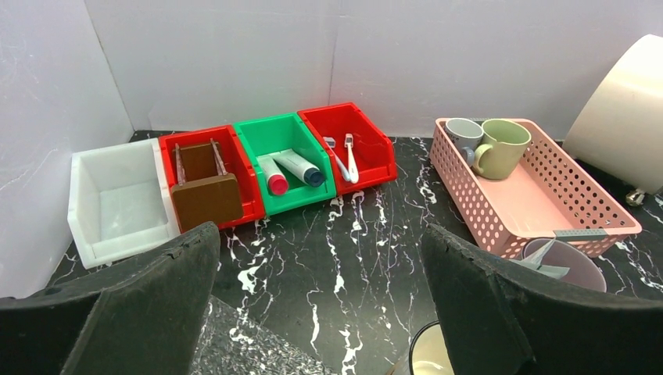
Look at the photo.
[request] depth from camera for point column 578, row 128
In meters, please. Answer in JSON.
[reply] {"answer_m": 0.620}
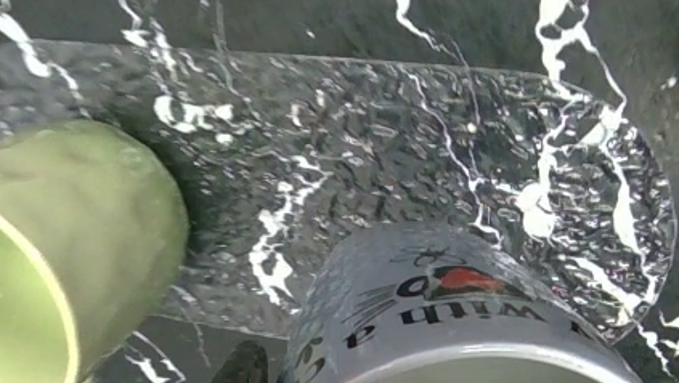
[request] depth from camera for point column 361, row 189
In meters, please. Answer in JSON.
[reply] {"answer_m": 0.261}
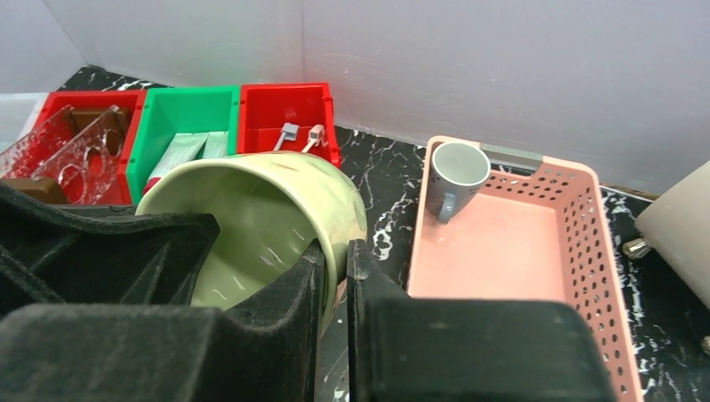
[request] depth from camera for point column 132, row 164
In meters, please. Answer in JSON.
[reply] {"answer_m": 0.411}
